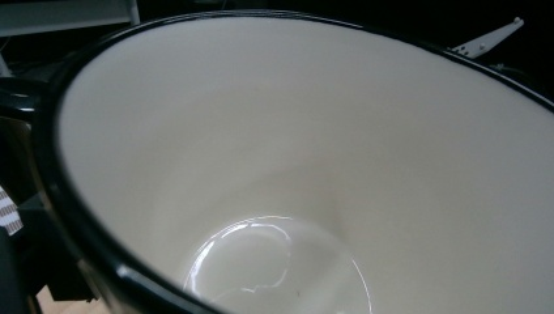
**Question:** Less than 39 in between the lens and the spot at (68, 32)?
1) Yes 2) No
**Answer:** 2

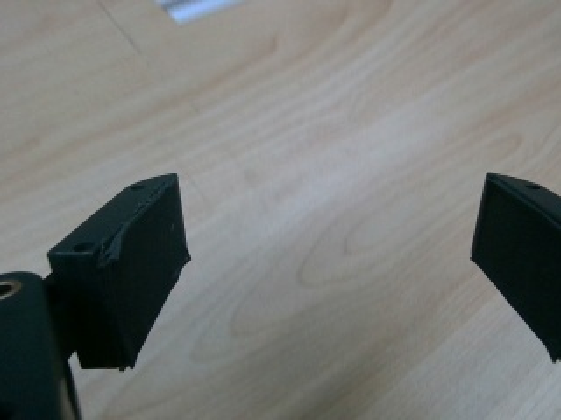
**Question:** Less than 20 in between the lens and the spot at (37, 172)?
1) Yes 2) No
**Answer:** 1

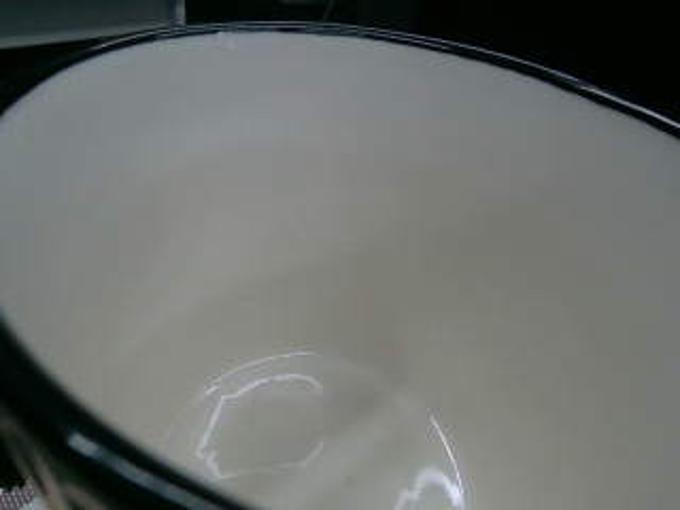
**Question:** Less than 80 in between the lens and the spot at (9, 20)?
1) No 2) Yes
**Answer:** 2

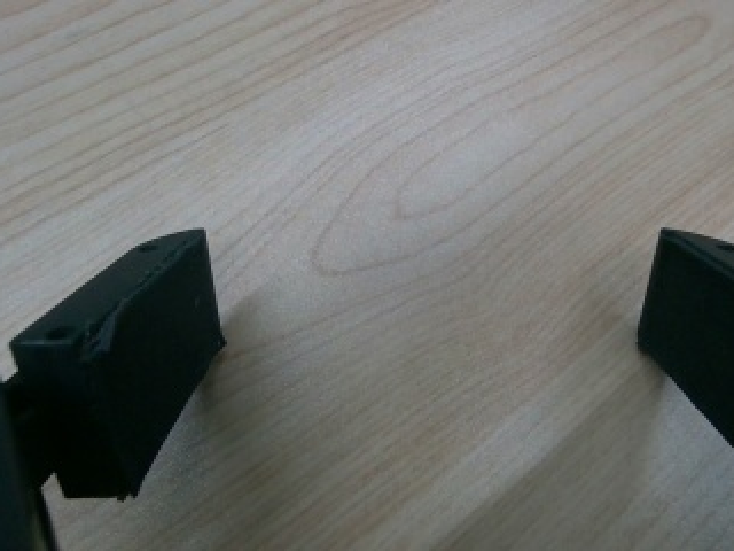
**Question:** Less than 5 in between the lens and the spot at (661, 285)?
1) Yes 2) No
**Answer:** 1

